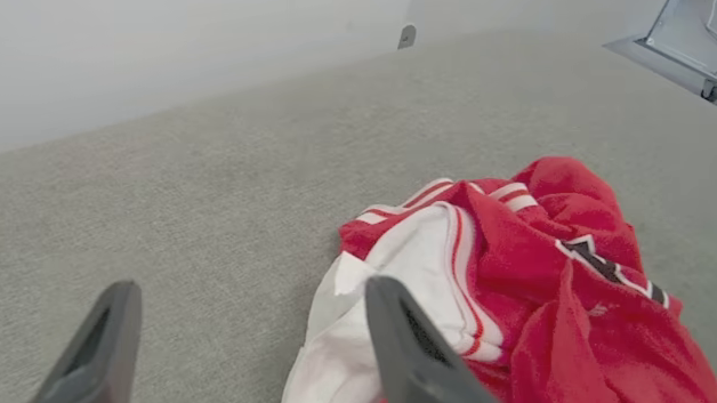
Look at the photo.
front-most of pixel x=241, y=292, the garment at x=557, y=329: The garment at x=557, y=329
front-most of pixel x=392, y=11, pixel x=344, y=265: Pixel x=344, y=265
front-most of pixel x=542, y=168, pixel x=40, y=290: Pixel x=40, y=290
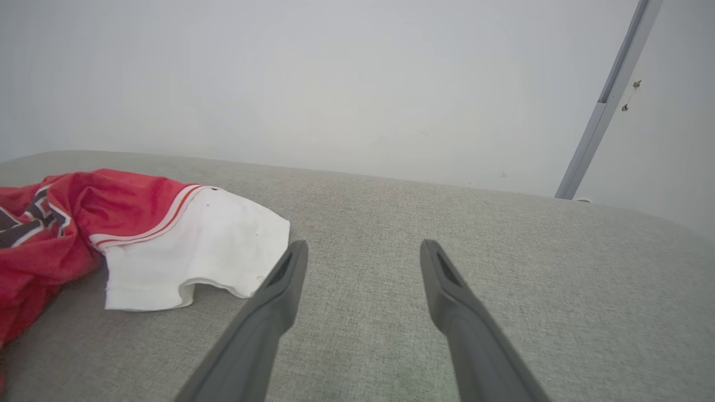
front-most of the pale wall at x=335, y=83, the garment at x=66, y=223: The garment
